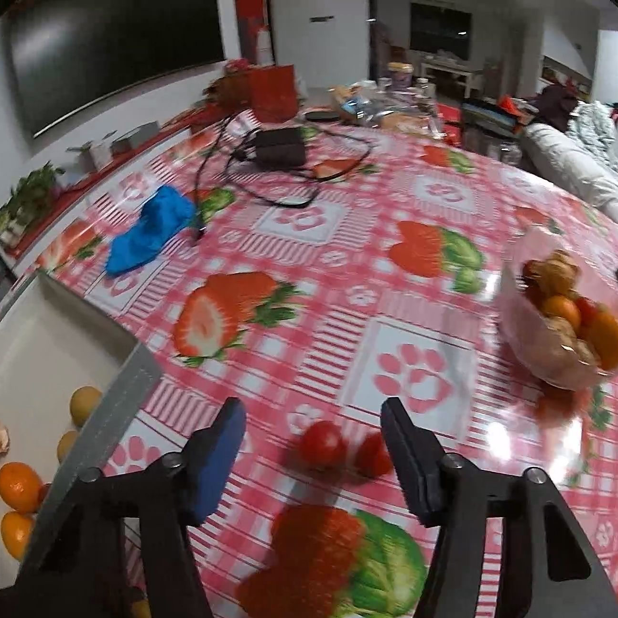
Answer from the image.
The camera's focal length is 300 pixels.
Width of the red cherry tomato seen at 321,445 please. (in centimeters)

Somewhere near 2.2 centimetres.

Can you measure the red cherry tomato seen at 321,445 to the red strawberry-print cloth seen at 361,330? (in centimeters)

That's roughly 8.1 centimetres.

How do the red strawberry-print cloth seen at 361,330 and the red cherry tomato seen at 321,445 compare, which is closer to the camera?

That would be the red cherry tomato.

